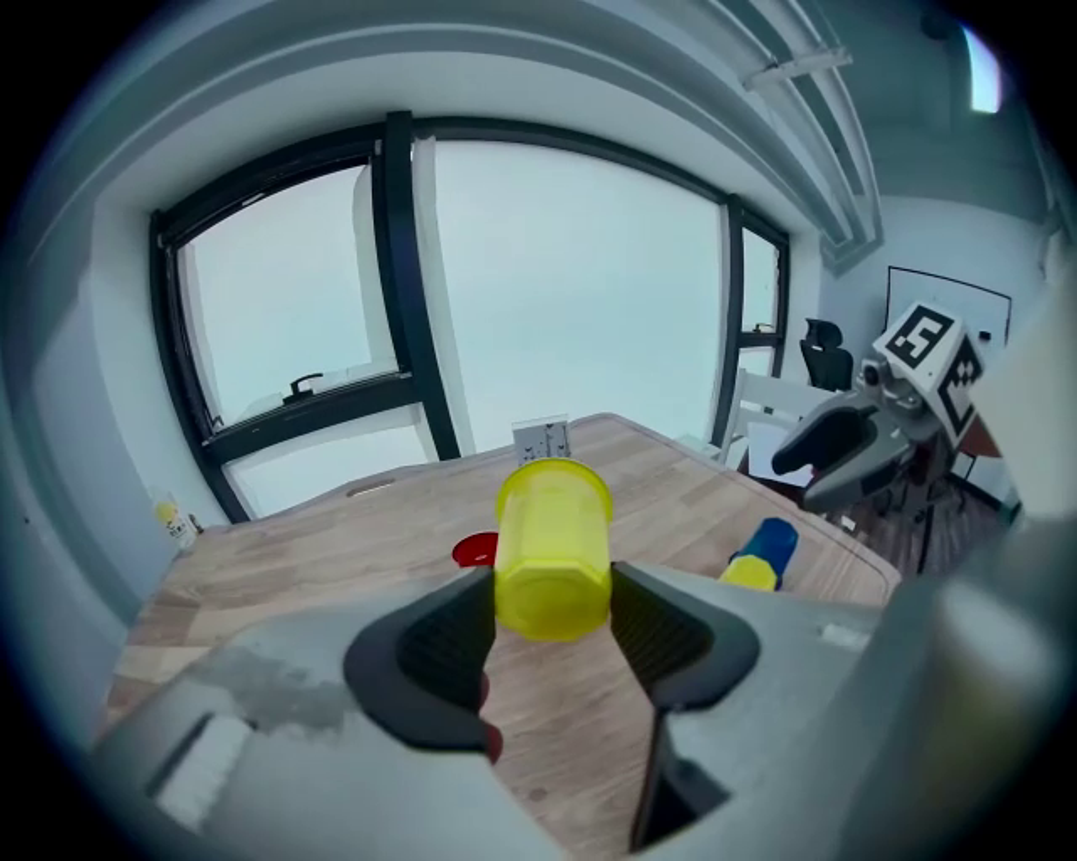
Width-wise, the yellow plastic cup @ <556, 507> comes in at 0.05 metres.
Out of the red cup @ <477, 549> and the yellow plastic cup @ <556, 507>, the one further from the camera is the red cup.
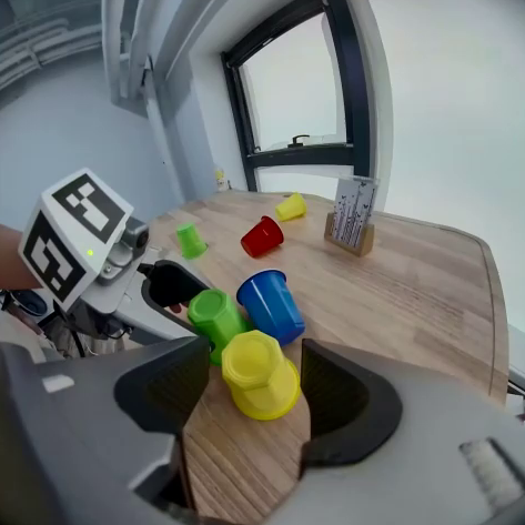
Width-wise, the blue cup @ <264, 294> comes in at 0.05 metres.
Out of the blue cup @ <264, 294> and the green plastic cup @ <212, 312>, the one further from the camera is the blue cup.
